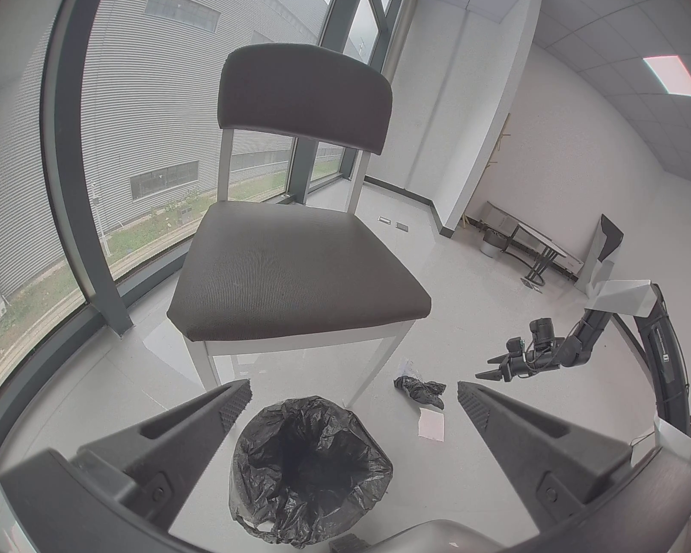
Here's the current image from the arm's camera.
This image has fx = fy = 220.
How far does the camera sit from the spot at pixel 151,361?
about 500 mm
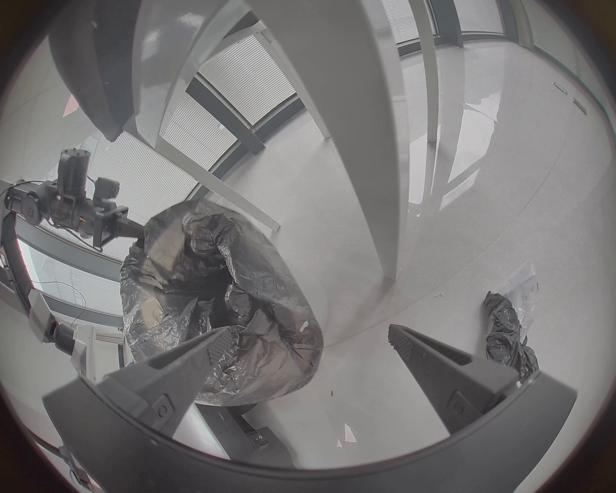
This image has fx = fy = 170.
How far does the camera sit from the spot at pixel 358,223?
about 358 mm
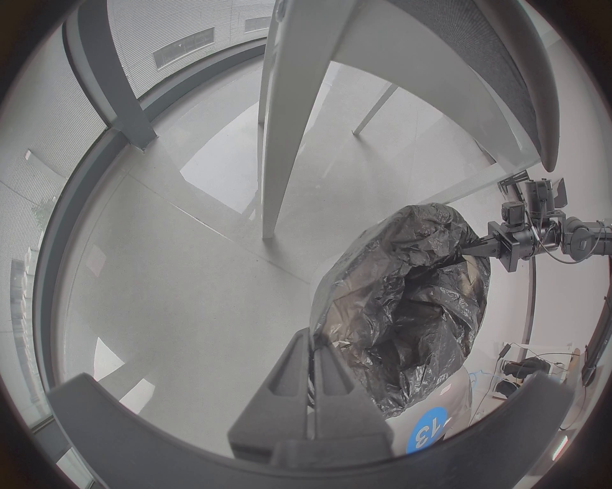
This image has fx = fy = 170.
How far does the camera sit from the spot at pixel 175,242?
about 315 mm
